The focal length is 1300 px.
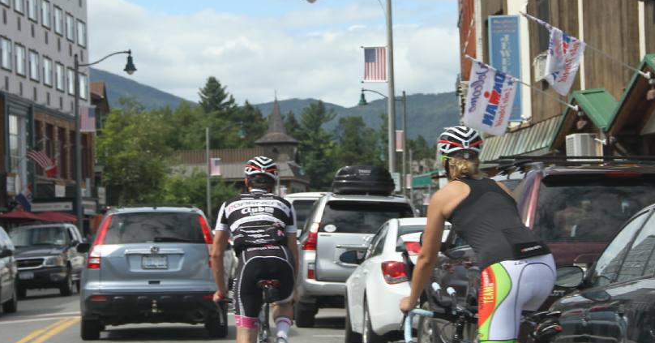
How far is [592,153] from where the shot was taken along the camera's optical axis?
2784cm

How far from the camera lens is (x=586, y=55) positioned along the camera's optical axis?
1148 inches

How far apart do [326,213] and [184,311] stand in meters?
3.36

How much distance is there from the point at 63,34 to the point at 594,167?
6797 cm

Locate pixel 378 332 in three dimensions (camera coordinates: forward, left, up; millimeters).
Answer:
(13744, -544, -1699)

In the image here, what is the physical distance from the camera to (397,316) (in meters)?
13.3

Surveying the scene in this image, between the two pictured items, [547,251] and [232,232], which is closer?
[547,251]

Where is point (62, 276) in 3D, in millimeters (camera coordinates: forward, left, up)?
(32704, 6576, -2624)

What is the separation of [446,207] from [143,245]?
10155mm

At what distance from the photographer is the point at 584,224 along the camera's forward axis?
32.5 feet

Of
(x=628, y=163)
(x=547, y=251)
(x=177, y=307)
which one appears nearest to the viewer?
(x=547, y=251)

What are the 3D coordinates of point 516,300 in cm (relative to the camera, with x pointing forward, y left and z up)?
(649, -95, -65)

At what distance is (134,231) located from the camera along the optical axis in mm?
16599

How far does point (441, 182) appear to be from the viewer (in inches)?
2411

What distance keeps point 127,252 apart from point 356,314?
312cm

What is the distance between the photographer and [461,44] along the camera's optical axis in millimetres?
55171

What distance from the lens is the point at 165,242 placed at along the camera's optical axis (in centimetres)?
1647

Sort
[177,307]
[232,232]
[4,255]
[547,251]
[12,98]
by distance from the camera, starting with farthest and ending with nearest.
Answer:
[12,98], [4,255], [177,307], [232,232], [547,251]

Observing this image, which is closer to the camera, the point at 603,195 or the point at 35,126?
the point at 603,195

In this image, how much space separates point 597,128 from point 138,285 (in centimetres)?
1449

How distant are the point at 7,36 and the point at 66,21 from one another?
42.2ft

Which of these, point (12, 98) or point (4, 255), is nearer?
point (4, 255)

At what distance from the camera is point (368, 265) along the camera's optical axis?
48.7 feet
